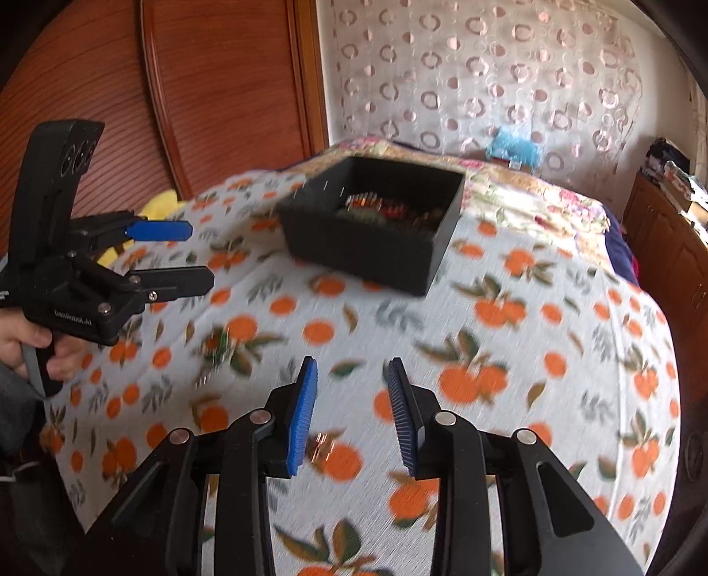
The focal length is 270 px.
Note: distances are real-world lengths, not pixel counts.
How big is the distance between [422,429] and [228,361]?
14.6cm

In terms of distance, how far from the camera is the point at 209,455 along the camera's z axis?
59 millimetres

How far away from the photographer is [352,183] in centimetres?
28.5

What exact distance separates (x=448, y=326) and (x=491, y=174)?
3.839 feet

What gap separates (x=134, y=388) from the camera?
0.15 m

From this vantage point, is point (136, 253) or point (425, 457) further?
point (136, 253)

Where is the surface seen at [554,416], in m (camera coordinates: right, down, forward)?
(0.126, 0.073, 0.123)

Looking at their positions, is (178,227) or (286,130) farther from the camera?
(286,130)

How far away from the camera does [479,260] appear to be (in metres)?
0.22

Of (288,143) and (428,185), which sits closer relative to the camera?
(428,185)

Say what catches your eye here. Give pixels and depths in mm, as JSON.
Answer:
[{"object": "box", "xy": [363, 253], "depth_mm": 192}]

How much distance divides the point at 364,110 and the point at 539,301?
86.07 inches

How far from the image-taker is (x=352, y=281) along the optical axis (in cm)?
21.6

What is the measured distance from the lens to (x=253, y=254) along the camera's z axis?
0.25 m

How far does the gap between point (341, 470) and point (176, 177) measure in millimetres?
972

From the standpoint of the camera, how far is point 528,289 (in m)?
0.19

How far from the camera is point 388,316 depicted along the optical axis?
7.47 inches

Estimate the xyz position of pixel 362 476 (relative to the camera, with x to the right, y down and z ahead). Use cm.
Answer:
(0.5, 9.1, 11.9)
